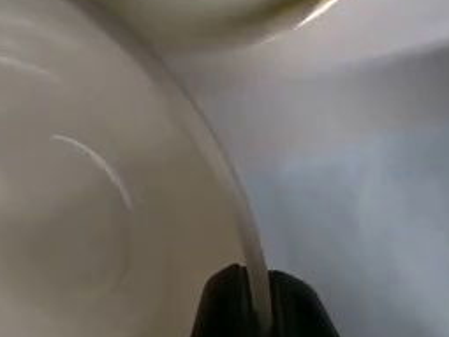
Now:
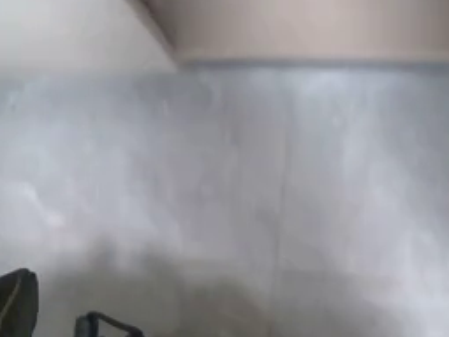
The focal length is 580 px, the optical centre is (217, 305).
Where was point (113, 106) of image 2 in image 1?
hidden
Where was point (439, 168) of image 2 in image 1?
out of view
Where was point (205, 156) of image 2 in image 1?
hidden
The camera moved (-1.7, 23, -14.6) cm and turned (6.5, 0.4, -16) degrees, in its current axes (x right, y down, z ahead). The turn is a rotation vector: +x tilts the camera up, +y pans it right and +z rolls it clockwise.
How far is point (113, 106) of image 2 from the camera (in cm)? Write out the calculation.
Match in image 1: hidden, so can't triangulate
Depth ≈ 80.7 cm
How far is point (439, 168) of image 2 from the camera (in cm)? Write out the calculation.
Match in image 1: out of view, so can't triangulate
Depth ≈ 71.2 cm
